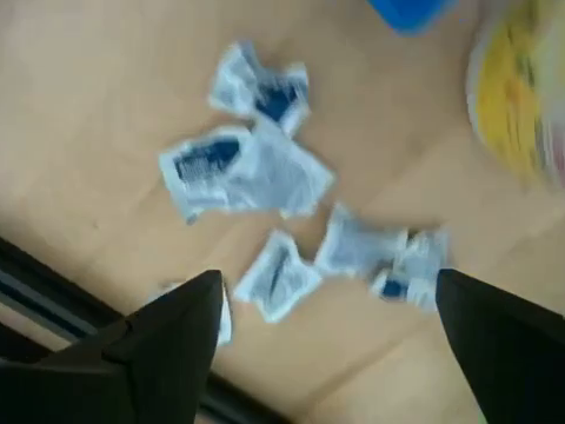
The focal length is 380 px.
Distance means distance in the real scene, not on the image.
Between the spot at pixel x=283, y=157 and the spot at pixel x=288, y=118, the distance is 2 cm.
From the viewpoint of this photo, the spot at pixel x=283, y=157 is 19 cm away.
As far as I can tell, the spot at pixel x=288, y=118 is 19 cm from the camera.
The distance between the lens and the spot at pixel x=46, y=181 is 20 cm.
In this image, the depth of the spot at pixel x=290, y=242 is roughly 22 cm.
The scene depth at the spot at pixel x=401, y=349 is 26 cm.
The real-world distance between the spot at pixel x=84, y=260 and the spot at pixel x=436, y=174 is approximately 21 cm.
